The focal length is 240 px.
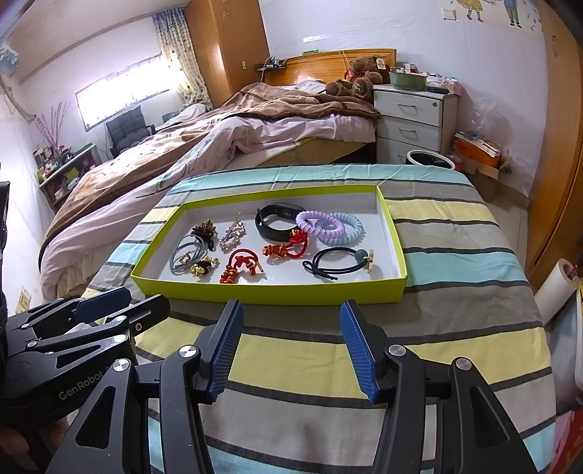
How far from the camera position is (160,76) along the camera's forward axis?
2.012 meters

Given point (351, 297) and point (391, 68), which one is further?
point (391, 68)

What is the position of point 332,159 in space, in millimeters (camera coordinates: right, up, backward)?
(199, 379, -1103)

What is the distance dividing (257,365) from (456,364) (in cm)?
14.6

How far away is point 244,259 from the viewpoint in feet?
0.755

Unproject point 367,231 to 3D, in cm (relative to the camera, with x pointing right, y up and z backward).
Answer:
(8.6, 0.7, -25.8)

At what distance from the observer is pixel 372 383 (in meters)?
0.065

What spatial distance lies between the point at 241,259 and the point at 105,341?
0.162m

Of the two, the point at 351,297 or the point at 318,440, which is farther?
the point at 351,297

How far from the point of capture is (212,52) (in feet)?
5.881

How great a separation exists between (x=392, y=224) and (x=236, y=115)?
2.904 ft

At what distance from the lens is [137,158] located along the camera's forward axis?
111.0cm

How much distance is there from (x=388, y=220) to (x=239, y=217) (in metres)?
0.195

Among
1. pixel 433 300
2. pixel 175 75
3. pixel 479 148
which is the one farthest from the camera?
pixel 175 75

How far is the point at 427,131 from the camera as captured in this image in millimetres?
954

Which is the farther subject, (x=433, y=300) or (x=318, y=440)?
(x=433, y=300)

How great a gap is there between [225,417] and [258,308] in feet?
0.335

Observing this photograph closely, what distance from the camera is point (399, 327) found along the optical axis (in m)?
0.166

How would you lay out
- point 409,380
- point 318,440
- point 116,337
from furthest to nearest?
1. point 318,440
2. point 116,337
3. point 409,380

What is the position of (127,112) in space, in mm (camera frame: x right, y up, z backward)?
(-1790, 1394, -1851)

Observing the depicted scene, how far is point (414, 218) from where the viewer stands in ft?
0.870

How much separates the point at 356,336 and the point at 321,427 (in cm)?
9.2

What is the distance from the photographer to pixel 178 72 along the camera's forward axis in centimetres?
205.3
